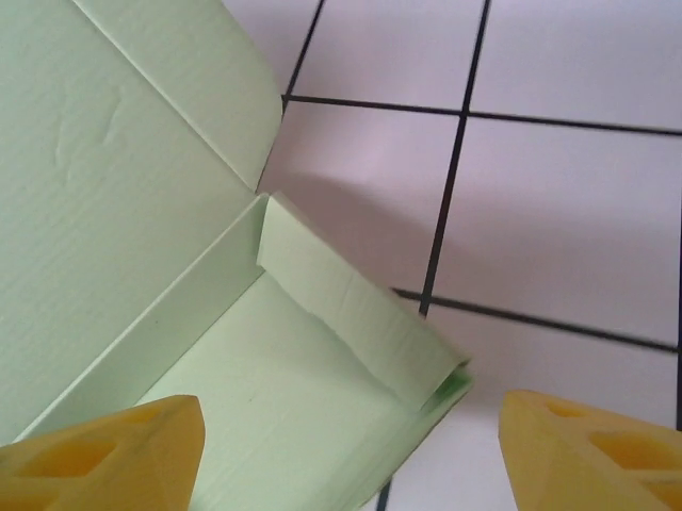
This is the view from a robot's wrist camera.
(1) From where this photo was taken, how far away is the spot at pixel (80, 371) in millimetres? Just the number.
Solution: 156
(2) Depth of the paper box at pixel (128, 213) from the viewer in millimetres? Just the number.
Solution: 148
(3) Assess if the spot at pixel (537, 341) is at a larger distance from the camera than the spot at pixel (128, 17). Yes or no?
Solution: Yes
(4) Range to the desk at pixel (554, 213) in millimetres? Just the number.
Solution: 189
(5) Which is farther out, the spot at pixel (142, 166) or the spot at pixel (150, 360)?
Solution: spot at pixel (150, 360)
